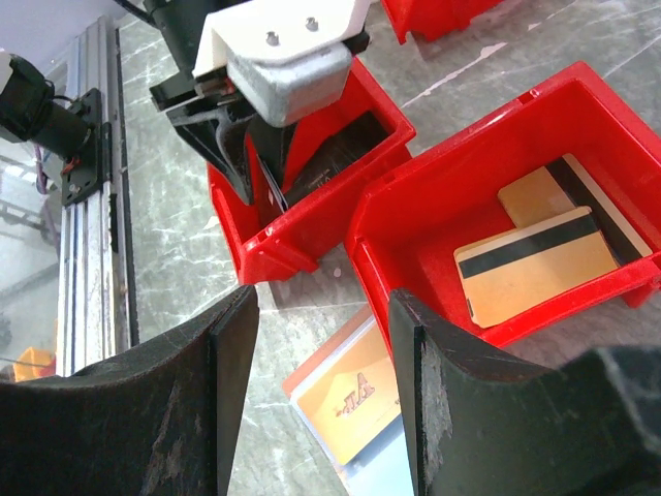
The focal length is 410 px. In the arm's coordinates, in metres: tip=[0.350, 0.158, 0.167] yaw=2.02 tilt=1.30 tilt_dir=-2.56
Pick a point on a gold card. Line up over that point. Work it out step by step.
Gold card: at (349, 402)
Where the gripper would land: (431, 348)
Error right in the image ≈ -0.056 m
Error up in the image ≈ -0.035 m
Image right, in the arm's axes = (cos(yaw), sin(yaw)) = (cos(2.02), sin(2.02)) = (-0.434, 0.901)
Image up, in the arm's axes = (-sin(yaw), cos(yaw)) = (-0.901, -0.434)
Move = error right × image right + error up × image up = -0.056 × (-0.434, 0.901) + (-0.035) × (-0.901, -0.434) = (0.056, -0.035) m
New position = tip + move = (0.350, 0.158) + (0.056, -0.035) = (0.406, 0.123) m
Distance to move = √(0.056² + (-0.035)²) = 0.066 m
Already lined up (within 0.02 m)? 0.066 ≥ 0.02, so no
